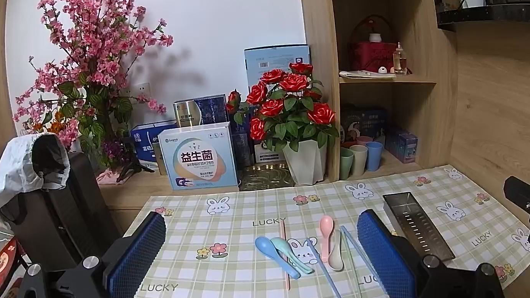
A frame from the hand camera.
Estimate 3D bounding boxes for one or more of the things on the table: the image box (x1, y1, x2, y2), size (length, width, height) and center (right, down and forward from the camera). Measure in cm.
beige plastic spoon: [328, 231, 344, 271]; [10.3, 2.8, 1.7]; [16.2, 23.4, 49.8] cm
blue plastic spoon: [255, 236, 301, 279]; [13.5, 2.7, 2.2]; [2.8, 24.4, 49.7] cm
pink plastic spoon: [319, 215, 334, 263]; [13.7, 3.2, 2.1]; [14.8, 21.9, 53.6] cm

